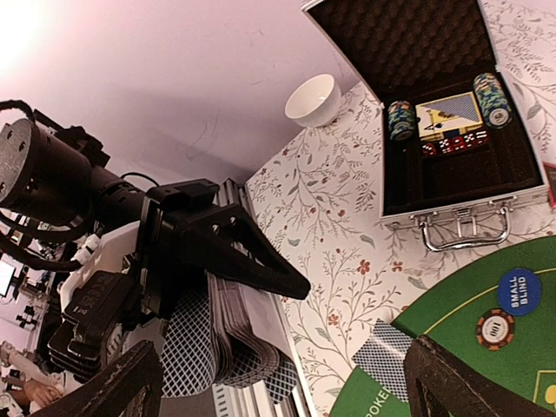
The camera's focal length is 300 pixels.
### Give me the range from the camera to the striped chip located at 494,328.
21.6 cm

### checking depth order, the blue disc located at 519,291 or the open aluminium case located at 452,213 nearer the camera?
The blue disc

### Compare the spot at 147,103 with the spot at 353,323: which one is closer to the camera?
The spot at 353,323

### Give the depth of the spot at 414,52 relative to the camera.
34.3 cm

